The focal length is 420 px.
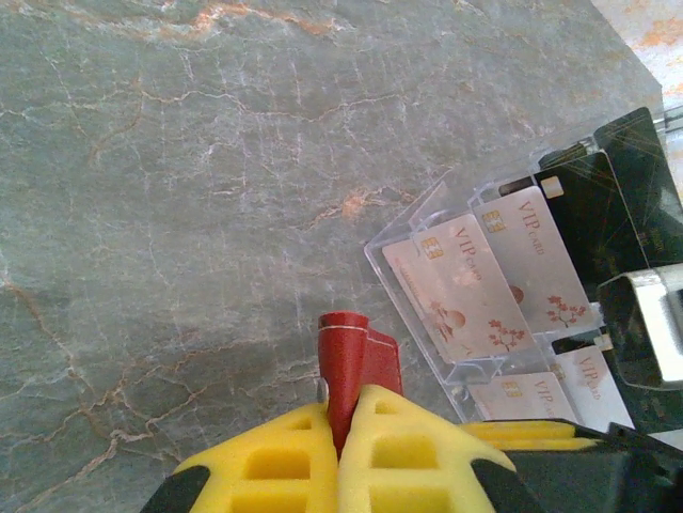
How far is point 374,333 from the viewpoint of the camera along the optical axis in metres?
0.124

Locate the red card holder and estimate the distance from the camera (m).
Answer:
(347, 353), 0.086 m

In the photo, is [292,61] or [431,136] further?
[431,136]

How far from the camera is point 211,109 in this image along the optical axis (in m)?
0.189

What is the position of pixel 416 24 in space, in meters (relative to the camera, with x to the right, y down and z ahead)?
(0.055, -0.160, 0.286)

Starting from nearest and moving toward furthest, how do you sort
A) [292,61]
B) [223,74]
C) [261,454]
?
[261,454] < [223,74] < [292,61]

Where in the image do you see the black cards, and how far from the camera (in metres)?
(598, 214), 0.216 metres

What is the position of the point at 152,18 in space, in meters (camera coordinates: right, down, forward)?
(-0.079, -0.102, 0.177)

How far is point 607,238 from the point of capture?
21.8cm

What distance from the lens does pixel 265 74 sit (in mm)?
208

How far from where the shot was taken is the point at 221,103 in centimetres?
19.2

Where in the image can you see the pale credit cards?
(470,294)

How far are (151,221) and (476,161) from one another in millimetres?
233

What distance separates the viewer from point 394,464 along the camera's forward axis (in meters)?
0.072

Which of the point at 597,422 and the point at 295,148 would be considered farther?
the point at 597,422

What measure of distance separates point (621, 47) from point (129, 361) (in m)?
0.661

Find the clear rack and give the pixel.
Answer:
(411, 219)

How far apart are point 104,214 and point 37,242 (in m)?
0.023

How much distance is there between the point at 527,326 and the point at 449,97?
0.170 metres

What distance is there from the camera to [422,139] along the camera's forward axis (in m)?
0.274

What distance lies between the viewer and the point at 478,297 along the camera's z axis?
228 mm
